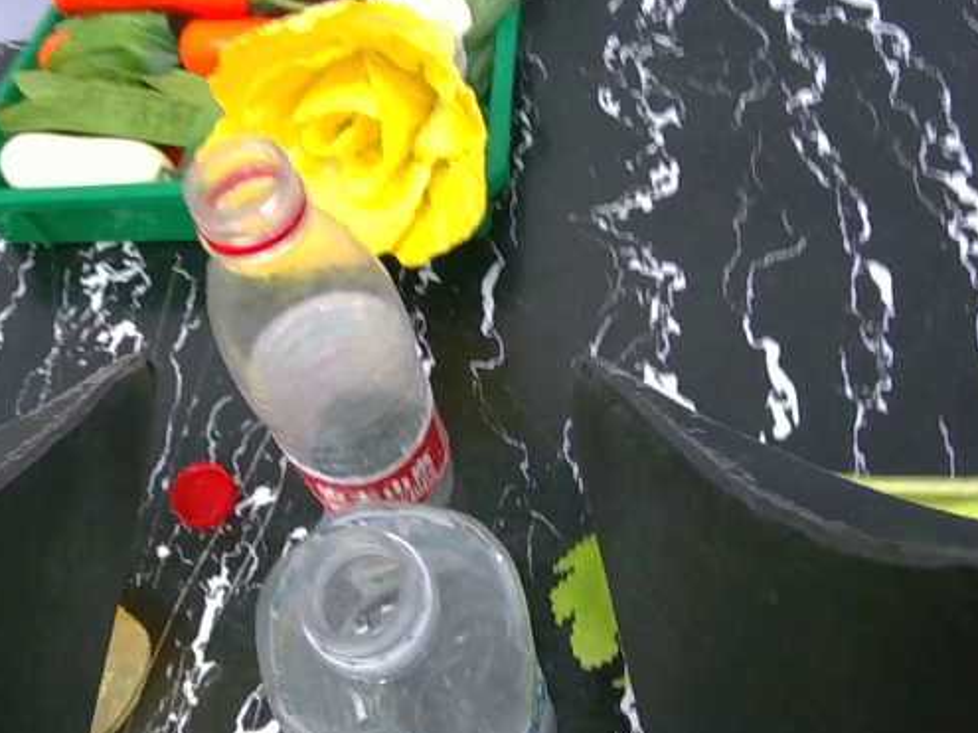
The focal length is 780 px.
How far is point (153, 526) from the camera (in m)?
0.40
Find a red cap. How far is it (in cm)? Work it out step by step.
Pixel: (202, 494)
Edge pixels: (180, 518), (228, 471)
Span in pixels = √((228 − 180)² + (518 − 471)²) = 67 px
True span ≈ 3.3 cm
Depth = focal length × true span / span in pixels = 780 × 3.3 / 67 = 38.4 cm
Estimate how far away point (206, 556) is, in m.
0.38
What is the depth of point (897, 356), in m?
0.37
